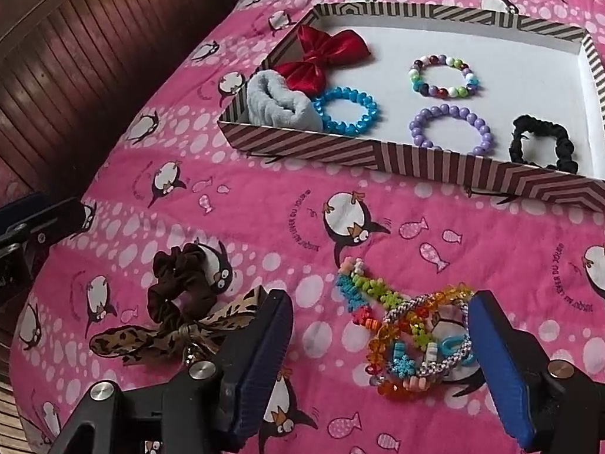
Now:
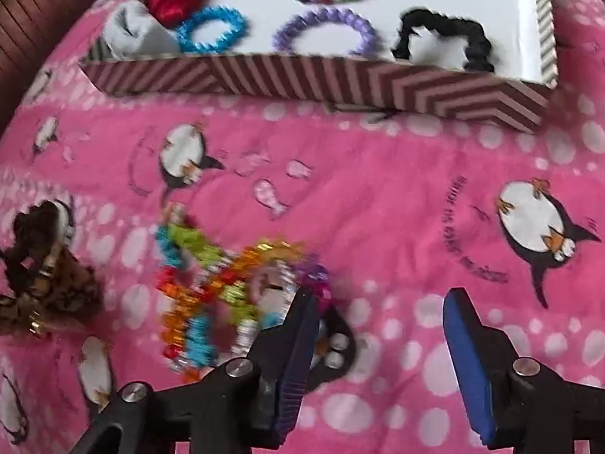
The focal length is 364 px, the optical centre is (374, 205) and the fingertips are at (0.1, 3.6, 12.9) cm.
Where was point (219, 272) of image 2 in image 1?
[409, 310]
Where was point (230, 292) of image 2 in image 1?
[419, 324]
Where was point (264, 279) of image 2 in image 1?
[435, 314]
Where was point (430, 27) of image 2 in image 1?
[531, 130]
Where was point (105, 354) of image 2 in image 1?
[284, 379]
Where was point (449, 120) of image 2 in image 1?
[550, 203]
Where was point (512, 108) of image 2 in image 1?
[593, 196]
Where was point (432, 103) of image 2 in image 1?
[541, 192]
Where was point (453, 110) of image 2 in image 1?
[554, 197]
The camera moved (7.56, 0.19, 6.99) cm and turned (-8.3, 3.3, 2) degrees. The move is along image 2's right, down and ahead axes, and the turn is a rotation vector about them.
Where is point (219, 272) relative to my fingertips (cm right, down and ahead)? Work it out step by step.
Same point in image 1: (409, 310)
Lens distortion: too large to triangulate
Depth by eye: about 13.7 cm
Right of the camera: about -6.3 cm
Down from the camera: about 2.7 cm
From the fingertips = (right, down, depth) - fingertips = (-6.3, 2.7, 13.7) - (0.1, 3.6, 12.9) = (-6.4, -0.9, 0.8) cm
Between the fingers? no
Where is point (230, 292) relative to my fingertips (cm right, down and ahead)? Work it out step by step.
Same point in image 1: (419, 324)
Lens distortion: too large to triangulate
Depth by eye: about 14.0 cm
Right of the camera: about -6.0 cm
Down from the camera: about 3.6 cm
From the fingertips = (right, down, depth) - fingertips = (-6.0, 3.6, 14.0) - (0.1, 3.6, 12.9) = (-6.1, 0.0, 1.1) cm
Between the fingers? no
